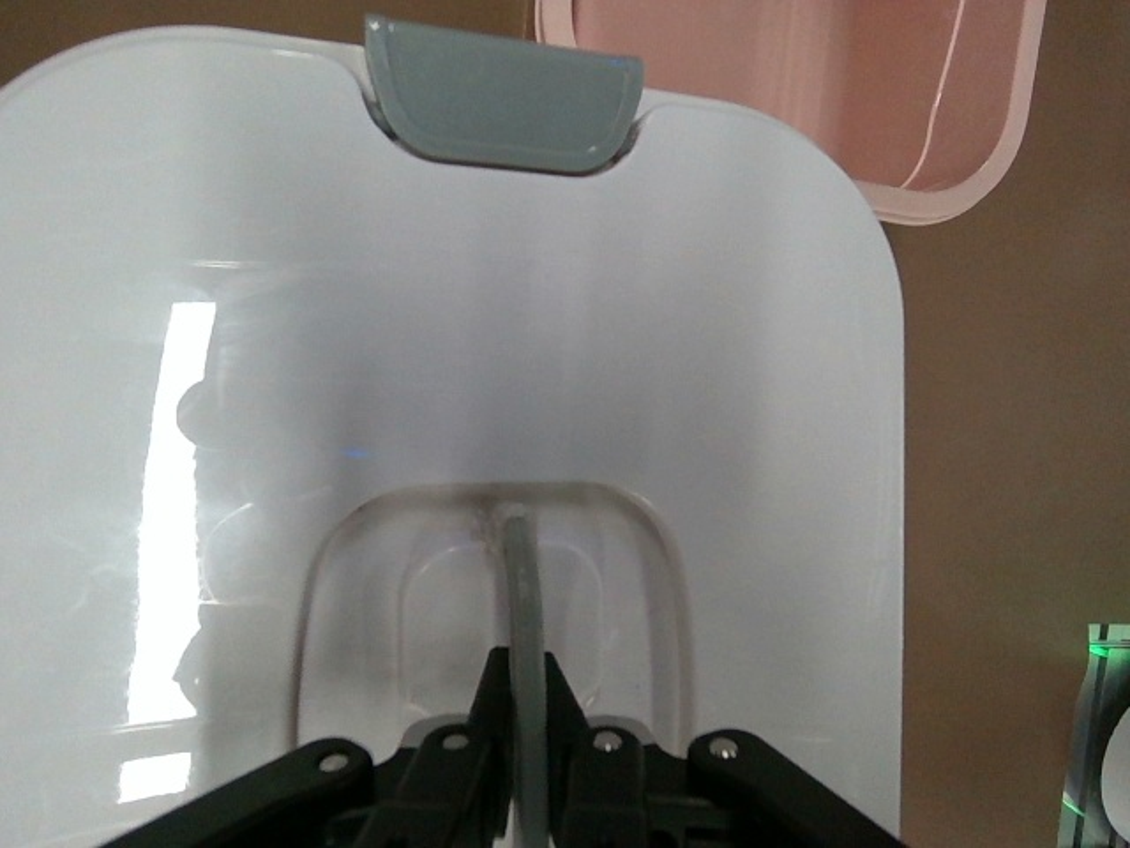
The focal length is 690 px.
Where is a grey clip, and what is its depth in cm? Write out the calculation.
Position in the image: (468, 98)
Opposite edges: (372, 82), (630, 124)
Apparent size = sqrt((630 - 372)^2 + (124 - 82)^2) = 261 px
Actual size: about 6.0 cm
Distance = focal length * actual size / apparent size = 690 * 6.0 / 261 = 15.9 cm
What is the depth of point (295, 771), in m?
0.107
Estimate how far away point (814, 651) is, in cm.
18.3
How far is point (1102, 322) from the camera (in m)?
0.514
